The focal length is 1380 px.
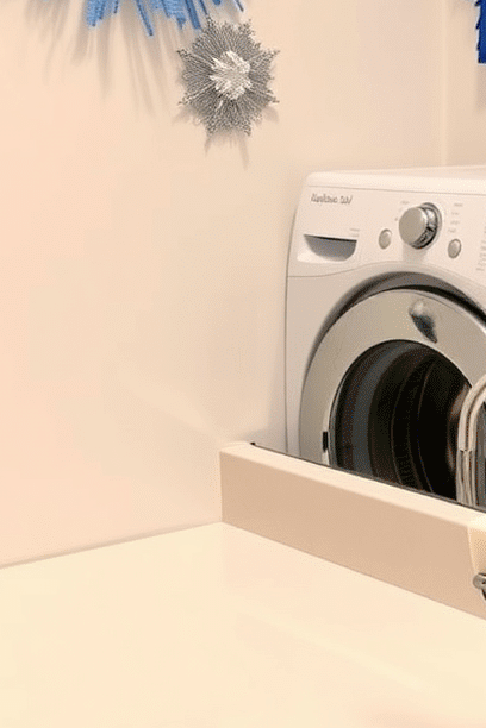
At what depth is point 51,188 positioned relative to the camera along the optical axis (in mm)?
1754

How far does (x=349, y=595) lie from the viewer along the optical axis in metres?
1.62

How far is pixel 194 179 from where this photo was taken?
6.18ft

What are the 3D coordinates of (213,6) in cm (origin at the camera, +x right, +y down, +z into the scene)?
(-4, -49, 186)

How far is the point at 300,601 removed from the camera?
63.1 inches

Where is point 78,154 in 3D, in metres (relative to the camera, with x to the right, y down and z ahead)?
(-0.21, -0.27, 1.77)

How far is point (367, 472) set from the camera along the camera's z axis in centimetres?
192

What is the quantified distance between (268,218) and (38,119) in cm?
39

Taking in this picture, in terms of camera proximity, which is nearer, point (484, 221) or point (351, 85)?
point (484, 221)

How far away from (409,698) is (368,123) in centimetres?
103

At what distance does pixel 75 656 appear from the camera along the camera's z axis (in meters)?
1.45

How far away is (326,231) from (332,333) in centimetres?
14

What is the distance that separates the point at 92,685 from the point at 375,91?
1077 mm

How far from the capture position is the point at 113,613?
5.22ft

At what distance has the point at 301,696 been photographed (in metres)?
1.33

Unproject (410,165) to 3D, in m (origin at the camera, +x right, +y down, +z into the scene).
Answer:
(0.26, -0.31, 2.16)

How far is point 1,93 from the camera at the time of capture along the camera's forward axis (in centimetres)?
170

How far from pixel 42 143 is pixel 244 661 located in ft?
2.33

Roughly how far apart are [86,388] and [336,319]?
36 centimetres
